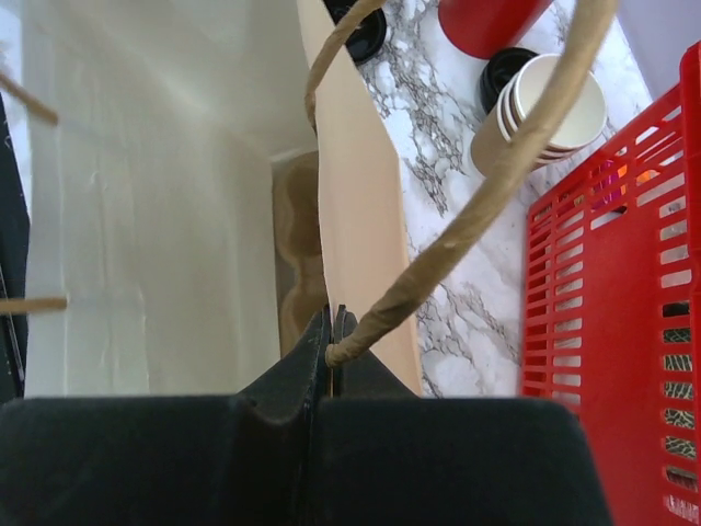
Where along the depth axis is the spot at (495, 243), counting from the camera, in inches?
approx. 18.1in
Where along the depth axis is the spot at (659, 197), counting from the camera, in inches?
approx. 10.9in
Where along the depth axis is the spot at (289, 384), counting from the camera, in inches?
approx. 3.4in
